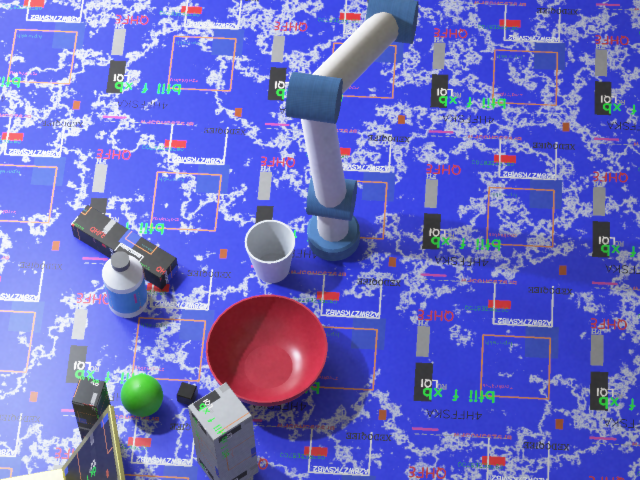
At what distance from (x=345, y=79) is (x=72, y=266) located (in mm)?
704

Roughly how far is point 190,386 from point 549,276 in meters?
0.608

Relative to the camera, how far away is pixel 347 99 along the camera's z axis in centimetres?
399.7

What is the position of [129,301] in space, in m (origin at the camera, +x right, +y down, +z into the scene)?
(-0.302, 0.098, 3.751)

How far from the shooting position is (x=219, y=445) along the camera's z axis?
349.0cm

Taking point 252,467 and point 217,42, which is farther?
point 217,42

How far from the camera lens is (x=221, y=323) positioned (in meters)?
3.727

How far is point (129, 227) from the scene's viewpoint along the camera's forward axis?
3.882 m

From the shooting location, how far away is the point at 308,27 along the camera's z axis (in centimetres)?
407.4

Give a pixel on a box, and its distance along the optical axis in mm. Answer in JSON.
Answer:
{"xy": [223, 436], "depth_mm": 3475}

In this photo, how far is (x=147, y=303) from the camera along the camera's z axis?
380.9 cm

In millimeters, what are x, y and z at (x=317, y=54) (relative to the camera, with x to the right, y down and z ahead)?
(-4, -318, 4045)

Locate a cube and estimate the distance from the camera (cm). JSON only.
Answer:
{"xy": [187, 393], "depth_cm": 369.7}

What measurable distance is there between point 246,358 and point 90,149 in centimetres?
48.1

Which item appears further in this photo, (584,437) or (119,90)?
(119,90)

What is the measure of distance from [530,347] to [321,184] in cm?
43.8

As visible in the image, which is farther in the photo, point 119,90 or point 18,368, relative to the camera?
point 119,90

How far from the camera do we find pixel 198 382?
3.735 m

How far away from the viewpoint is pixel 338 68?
3.368 metres
